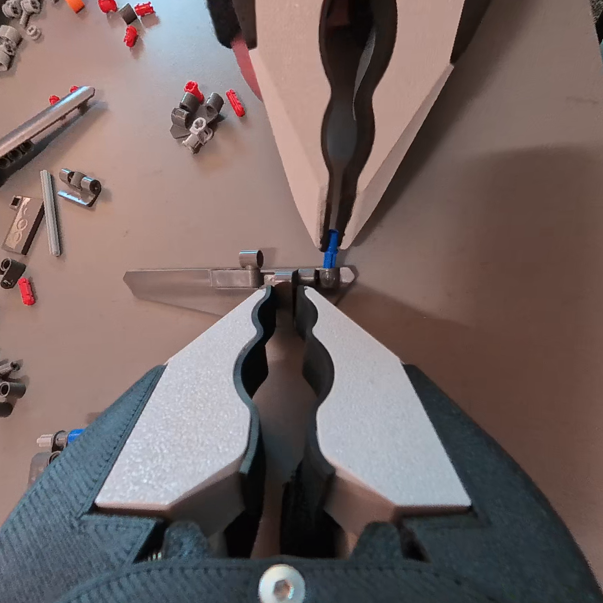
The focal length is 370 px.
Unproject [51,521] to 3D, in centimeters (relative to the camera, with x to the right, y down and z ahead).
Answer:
(-4.1, 3.7, 5.6)

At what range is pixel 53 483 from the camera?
6.2cm

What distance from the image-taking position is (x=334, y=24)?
0.171 meters

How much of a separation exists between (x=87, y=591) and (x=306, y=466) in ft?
0.320

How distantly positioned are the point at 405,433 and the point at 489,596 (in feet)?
0.101

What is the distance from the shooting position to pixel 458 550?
0.180 feet

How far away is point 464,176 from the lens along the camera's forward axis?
0.159m

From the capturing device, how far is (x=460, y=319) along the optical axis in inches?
5.55

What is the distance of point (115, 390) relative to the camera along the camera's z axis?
0.162 m

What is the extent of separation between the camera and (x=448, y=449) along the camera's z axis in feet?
0.235

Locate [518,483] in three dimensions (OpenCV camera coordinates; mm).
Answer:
(39, 33, 66)

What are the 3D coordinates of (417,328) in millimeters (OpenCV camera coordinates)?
(44, 12, 143)

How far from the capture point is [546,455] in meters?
0.121

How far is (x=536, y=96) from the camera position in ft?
0.535
